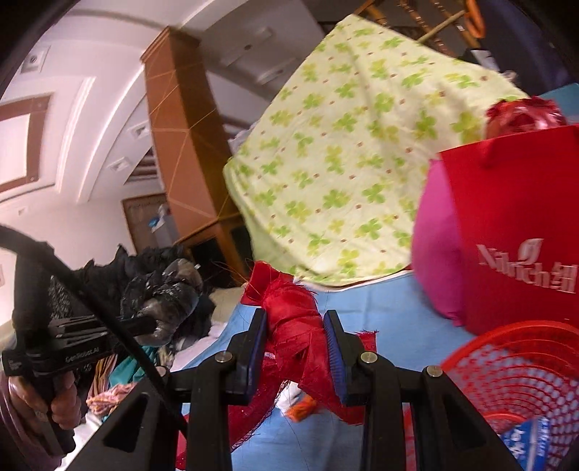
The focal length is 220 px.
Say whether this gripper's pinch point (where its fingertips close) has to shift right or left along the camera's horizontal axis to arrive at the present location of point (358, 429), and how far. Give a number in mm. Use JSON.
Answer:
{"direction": "right", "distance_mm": 93}

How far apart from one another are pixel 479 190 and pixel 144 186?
17.118 ft

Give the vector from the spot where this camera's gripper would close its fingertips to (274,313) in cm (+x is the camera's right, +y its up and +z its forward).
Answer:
(-1.2, 0.4, -0.6)

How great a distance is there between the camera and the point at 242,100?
2.828 meters

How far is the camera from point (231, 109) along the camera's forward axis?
2973 millimetres

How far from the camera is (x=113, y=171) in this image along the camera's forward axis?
257.0 cm

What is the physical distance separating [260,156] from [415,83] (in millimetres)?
907

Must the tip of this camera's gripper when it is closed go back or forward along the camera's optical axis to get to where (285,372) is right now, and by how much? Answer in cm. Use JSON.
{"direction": "back", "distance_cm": 2.8}

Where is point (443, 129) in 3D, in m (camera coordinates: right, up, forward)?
(0.439, 0.366, 0.460)

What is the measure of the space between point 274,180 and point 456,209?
3.293ft

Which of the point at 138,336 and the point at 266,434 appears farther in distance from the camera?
the point at 266,434

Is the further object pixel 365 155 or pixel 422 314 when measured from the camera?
pixel 365 155

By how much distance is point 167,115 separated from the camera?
108.1 cm

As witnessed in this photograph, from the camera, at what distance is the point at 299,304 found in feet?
0.426

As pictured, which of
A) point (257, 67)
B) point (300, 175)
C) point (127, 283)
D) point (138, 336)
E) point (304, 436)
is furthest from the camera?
point (257, 67)

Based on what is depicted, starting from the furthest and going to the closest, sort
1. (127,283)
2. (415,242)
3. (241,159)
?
(241,159)
(127,283)
(415,242)

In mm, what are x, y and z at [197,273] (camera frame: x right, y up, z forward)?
(-111, -21, 240)

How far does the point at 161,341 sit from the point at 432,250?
19.84 inches

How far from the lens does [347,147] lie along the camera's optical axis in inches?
37.57

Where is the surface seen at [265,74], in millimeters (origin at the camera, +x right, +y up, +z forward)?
(-413, 2738, 2526)

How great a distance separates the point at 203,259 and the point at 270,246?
42.2cm

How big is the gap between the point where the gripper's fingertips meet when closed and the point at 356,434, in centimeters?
25.4

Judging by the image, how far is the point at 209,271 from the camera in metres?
1.272

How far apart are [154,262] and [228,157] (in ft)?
2.693

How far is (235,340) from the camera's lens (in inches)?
3.56

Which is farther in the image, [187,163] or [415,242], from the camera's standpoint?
[187,163]

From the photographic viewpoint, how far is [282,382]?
0.107 m
